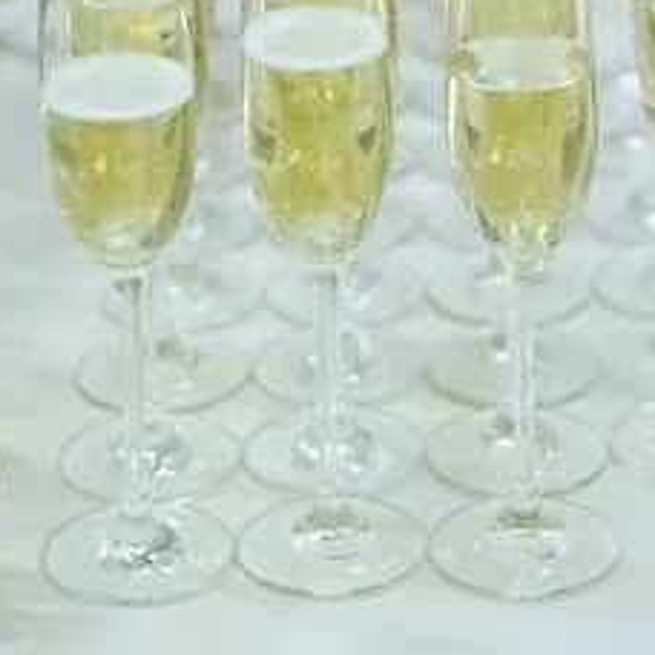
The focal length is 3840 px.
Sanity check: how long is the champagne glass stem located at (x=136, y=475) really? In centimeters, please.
8.7
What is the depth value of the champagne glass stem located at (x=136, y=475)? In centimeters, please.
120.7
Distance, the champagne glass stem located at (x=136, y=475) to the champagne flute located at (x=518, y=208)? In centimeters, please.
15.6
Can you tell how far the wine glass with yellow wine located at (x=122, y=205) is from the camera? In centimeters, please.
115.9
